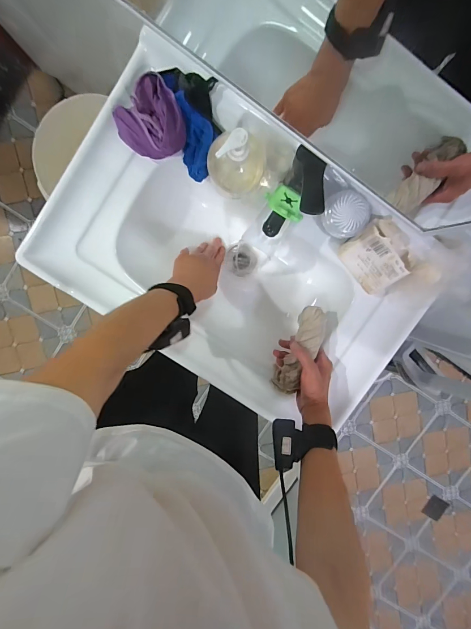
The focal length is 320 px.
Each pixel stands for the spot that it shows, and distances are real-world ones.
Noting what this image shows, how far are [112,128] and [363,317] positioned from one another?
50.5 cm

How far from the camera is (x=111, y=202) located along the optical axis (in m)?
0.528

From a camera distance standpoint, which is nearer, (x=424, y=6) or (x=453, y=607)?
(x=424, y=6)

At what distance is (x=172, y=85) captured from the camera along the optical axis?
1.543ft

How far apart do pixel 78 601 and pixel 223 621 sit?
83 millimetres

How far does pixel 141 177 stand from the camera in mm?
528

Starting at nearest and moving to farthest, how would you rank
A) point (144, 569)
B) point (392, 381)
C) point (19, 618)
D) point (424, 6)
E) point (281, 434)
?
point (19, 618) → point (144, 569) → point (281, 434) → point (424, 6) → point (392, 381)

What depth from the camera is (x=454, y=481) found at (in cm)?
146.8

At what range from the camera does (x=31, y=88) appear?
117.9 centimetres

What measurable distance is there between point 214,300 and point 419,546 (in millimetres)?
1660

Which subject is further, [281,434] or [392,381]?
[392,381]

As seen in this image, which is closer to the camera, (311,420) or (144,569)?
(144,569)

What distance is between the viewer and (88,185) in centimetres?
51.1

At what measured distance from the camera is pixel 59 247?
515mm

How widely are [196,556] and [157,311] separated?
250 millimetres

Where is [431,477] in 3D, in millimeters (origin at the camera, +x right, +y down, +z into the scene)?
(876, 727, 1451)

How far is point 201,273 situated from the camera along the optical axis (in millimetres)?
536

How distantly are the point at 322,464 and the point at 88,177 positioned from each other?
21.20 inches

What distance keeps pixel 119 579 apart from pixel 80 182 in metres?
0.513

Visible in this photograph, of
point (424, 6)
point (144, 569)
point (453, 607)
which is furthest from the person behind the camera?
point (453, 607)

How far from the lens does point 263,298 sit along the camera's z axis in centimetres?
64.2

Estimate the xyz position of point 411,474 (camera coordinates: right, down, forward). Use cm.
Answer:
(78.6, 71.3, 145.3)

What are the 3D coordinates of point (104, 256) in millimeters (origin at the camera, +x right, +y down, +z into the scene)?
(-218, -95, 540)
